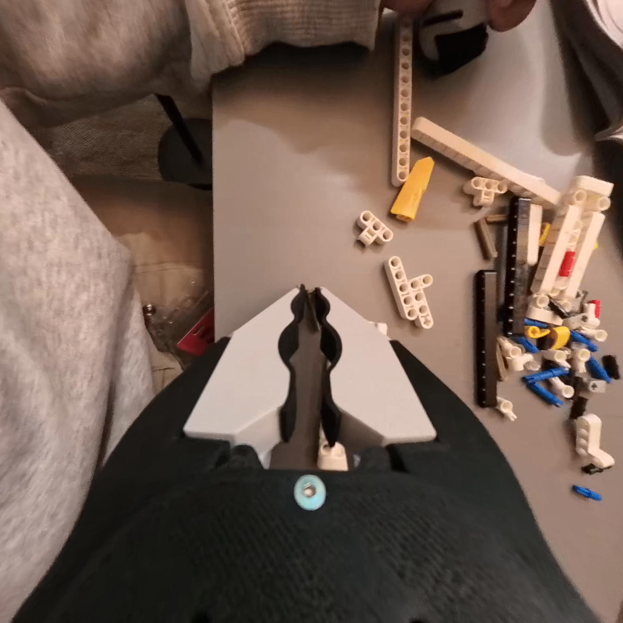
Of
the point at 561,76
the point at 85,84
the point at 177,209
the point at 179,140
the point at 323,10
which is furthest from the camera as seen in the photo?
the point at 179,140

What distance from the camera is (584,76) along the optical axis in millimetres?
174

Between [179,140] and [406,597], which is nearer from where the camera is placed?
[406,597]

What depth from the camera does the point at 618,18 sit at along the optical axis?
15.7 centimetres

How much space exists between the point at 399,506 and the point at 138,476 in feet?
0.176

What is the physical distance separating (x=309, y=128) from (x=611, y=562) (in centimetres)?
35.1

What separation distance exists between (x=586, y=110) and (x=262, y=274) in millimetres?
242

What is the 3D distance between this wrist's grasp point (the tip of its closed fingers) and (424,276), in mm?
68

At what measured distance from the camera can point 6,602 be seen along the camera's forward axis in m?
0.126

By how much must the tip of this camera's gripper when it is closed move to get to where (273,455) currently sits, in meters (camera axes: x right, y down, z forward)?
(-0.023, 0.100, 0.003)

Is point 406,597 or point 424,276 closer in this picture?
point 406,597

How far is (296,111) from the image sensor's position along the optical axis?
154 millimetres

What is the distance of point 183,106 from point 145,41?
2.755 feet

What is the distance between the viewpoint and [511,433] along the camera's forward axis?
17.2 centimetres

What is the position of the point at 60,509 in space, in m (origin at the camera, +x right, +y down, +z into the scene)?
(-0.130, 0.103, 0.136)

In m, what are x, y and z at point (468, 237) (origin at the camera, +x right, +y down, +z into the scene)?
(0.101, -0.048, 0.168)

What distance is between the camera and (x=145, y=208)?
0.774ft

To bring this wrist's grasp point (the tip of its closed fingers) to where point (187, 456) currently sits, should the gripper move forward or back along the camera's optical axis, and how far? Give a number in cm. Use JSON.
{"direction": "back", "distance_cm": 9.3}

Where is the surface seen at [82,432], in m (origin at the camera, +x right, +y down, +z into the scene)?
(-0.125, 0.066, 0.142)

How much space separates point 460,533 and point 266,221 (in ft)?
0.494

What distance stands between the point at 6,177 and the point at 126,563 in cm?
16.5

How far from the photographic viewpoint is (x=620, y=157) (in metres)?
0.177

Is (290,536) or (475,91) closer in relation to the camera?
(290,536)

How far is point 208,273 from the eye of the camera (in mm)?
236

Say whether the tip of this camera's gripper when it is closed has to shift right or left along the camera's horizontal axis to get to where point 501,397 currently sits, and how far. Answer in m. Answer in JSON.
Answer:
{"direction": "right", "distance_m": 0.124}

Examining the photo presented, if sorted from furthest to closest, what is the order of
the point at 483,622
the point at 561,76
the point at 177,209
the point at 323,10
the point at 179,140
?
1. the point at 179,140
2. the point at 177,209
3. the point at 561,76
4. the point at 323,10
5. the point at 483,622

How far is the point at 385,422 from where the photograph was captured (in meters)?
0.067
